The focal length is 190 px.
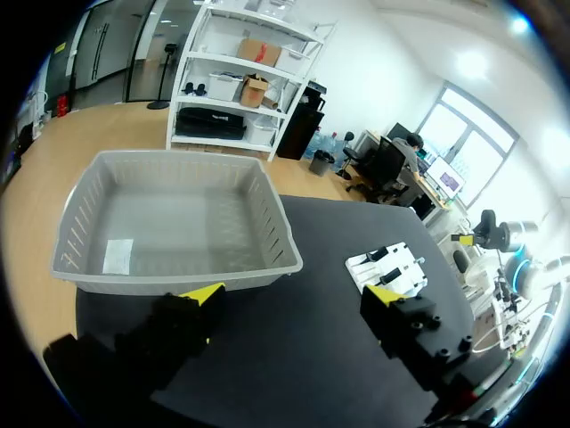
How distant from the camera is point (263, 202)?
31.7 centimetres

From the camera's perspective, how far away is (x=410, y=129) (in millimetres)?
2586

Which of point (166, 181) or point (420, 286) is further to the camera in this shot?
point (420, 286)

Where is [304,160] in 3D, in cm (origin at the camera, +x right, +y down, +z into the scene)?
(14.2, -75.2, 240.7)

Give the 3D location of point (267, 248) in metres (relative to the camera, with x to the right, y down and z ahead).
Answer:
(-0.040, 0.048, 0.291)

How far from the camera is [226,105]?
4.463 ft

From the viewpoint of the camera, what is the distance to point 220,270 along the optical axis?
0.856ft

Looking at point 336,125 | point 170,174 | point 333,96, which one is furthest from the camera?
point 336,125

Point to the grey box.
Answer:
(178,275)

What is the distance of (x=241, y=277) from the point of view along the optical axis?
7.36 inches

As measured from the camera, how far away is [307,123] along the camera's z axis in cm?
191.5

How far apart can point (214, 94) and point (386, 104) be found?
2356 millimetres

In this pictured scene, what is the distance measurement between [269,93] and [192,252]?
2073 millimetres

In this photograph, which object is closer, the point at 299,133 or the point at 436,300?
the point at 436,300

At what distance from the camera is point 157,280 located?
0.144 metres

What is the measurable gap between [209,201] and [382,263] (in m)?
0.414

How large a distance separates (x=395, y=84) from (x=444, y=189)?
1662mm

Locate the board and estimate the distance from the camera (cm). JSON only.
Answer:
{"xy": [365, 267], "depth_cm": 37.3}

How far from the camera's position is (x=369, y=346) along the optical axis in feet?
0.822
